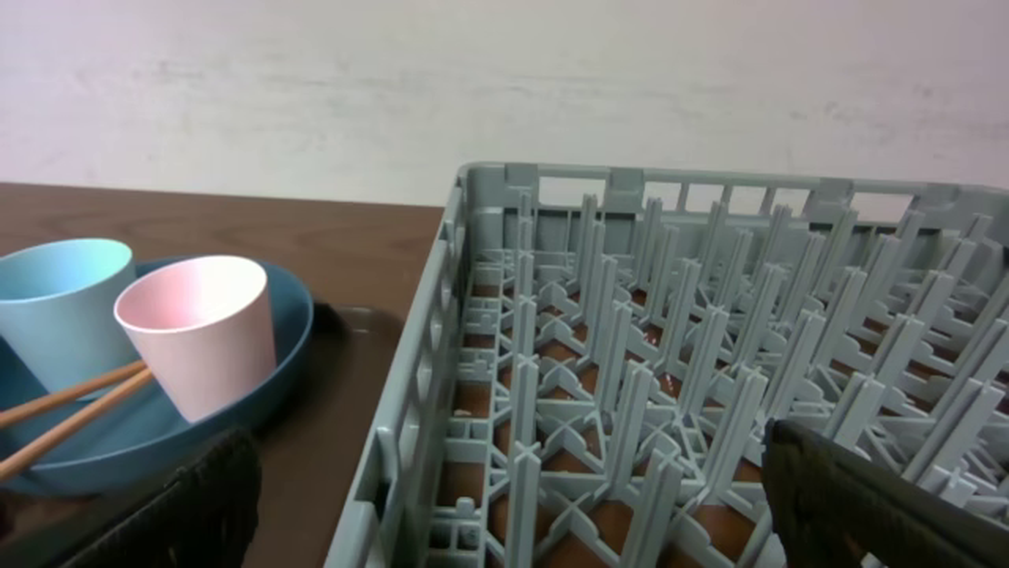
Suppose a toy car drives from the pink cup straight to the photo's left side. Does it have to cross the middle of the photo?
(1) no
(2) yes
1
Is the right half of the image free of the part of the blue plate at 117,463?
(1) no
(2) yes
2
